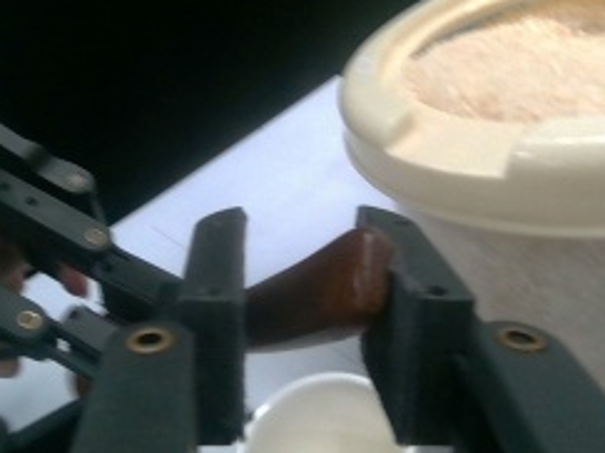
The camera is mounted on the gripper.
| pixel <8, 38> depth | 98.0 cm. |
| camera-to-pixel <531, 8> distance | 25.8 cm. |
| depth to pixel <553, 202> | 14.2 cm. |
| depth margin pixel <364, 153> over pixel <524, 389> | 13.1 cm. |
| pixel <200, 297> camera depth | 7.3 cm. |
